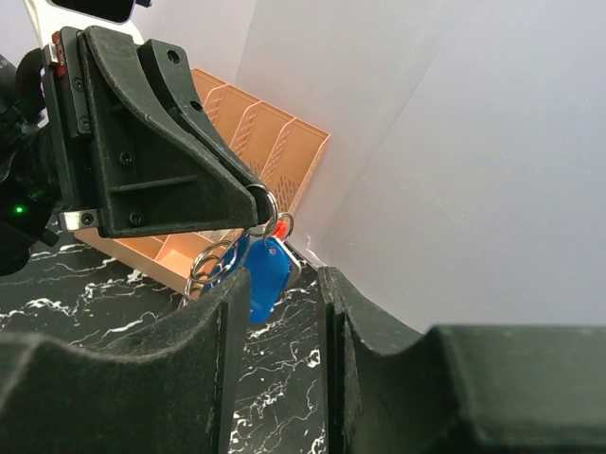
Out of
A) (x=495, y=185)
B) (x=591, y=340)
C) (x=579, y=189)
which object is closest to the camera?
(x=591, y=340)

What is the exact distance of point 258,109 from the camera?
0.778 metres

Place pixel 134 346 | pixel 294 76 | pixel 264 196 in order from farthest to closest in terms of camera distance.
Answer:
pixel 294 76
pixel 264 196
pixel 134 346

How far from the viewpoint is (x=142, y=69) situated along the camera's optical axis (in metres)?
0.184

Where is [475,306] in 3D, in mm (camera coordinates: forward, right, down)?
(682, 317, 141)

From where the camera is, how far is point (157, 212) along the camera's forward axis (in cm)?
18.8

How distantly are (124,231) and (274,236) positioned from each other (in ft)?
0.255

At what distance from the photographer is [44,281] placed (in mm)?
583

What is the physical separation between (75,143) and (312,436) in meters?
0.518

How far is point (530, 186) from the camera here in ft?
1.936

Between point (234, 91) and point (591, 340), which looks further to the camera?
point (234, 91)

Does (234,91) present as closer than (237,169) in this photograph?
No

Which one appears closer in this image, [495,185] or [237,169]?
[237,169]

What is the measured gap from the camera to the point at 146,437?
0.057 metres

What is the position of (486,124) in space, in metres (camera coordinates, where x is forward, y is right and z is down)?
(0.612, 0.302, -0.176)

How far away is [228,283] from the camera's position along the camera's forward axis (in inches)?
4.82

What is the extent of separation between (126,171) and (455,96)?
23.59 inches

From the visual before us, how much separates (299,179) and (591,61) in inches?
20.91

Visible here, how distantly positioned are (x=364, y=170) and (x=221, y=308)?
69.4 centimetres

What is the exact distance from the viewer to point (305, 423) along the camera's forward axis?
1.830 ft

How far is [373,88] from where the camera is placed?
71.7 centimetres

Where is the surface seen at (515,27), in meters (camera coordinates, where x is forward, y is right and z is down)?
(0.561, 0.323, -0.309)

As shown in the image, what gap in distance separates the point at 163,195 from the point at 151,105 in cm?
4.3
